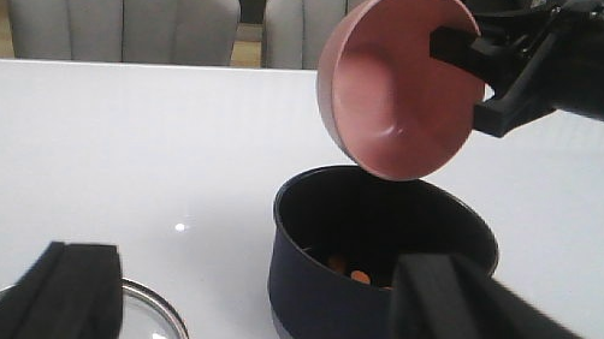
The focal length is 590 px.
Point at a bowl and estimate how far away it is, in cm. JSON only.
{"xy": [344, 220], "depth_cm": 54.2}
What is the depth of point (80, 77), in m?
0.857
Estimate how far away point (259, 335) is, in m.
0.453
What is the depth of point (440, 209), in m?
0.491
